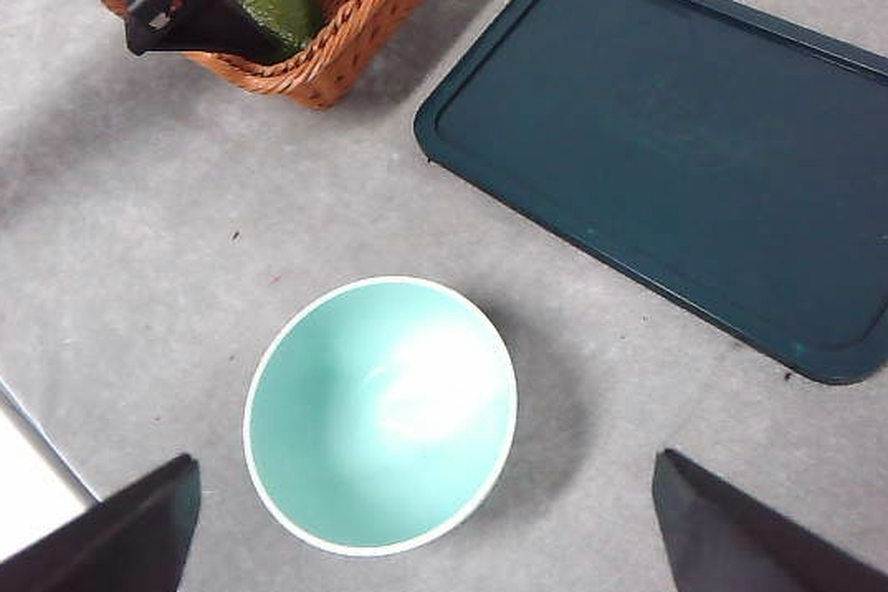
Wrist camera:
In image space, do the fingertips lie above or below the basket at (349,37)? below
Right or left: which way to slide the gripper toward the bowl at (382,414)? left
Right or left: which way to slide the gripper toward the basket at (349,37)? left
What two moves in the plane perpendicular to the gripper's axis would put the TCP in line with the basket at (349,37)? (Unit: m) left by 0.041 m, up by 0.057 m
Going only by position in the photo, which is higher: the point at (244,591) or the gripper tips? the gripper tips
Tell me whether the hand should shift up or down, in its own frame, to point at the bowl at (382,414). down
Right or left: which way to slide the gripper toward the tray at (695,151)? right
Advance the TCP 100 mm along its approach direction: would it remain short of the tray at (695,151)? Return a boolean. true
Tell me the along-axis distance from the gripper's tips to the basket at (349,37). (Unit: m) ~0.318 m
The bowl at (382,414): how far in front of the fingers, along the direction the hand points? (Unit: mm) ~221 mm
